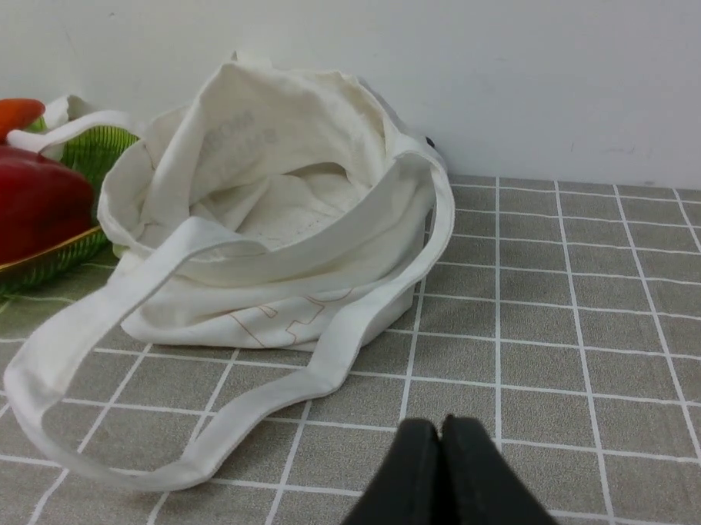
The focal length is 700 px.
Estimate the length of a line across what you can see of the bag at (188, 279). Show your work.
Real span ≈ 21.6 cm
Opposite edges: (31, 334), (450, 190)
Span in pixels = √((450 - 31)² + (334 - 190)²) = 443 px
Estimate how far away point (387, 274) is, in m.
0.398
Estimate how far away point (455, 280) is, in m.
0.441
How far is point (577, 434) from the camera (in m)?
0.339
